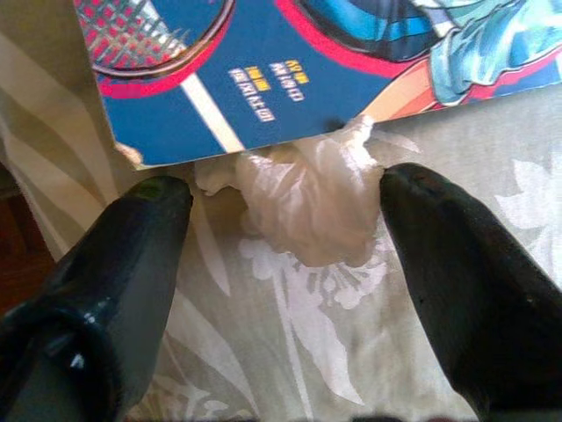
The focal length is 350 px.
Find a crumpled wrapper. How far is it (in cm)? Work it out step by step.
Location: (307, 207)
Opposite edges: (283, 144), (317, 266)
Size in the image = √((317 − 283)² + (266 − 144)²) = 127 px
Real size ≈ 3.6 cm
Depth = focal length × real size ÷ size in the image = 350 × 3.6 ÷ 127 = 9.9 cm
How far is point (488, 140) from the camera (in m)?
0.133
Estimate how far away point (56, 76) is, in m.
0.094
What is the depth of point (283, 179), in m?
0.093
